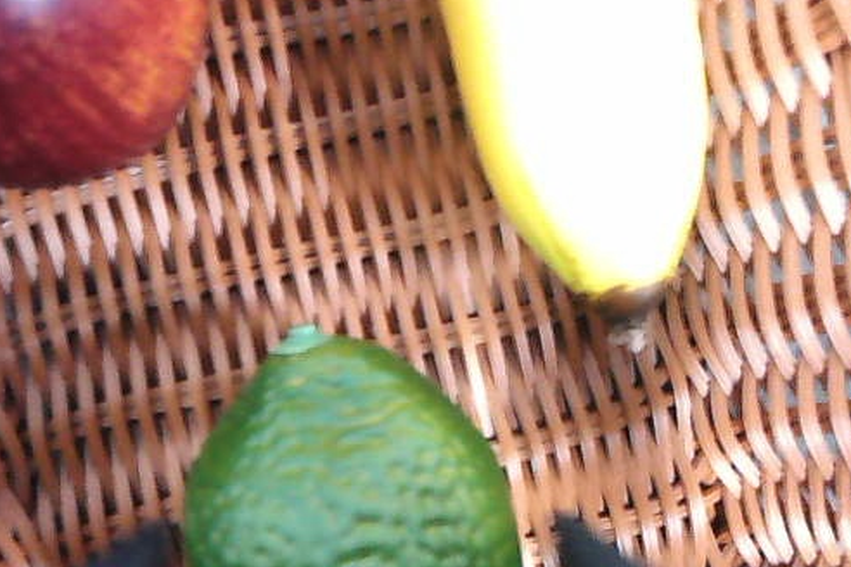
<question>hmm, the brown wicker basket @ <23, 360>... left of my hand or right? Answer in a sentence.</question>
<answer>In this image, the brown wicker basket @ <23, 360> sits on the gripper's left.</answer>
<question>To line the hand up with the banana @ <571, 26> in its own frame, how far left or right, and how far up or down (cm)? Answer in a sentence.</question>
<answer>To center the banana @ <571, 26> on the tool axis, the gripper moves 3.0 centimeters to the right and 7.5 centimeters up.</answer>
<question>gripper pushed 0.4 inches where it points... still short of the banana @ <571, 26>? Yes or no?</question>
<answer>yes</answer>
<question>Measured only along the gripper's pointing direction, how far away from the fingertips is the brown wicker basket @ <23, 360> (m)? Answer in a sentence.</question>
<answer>Depth-wise, along the approach, the brown wicker basket @ <23, 360> lies in front of the fingers by 0.040 meters.</answer>
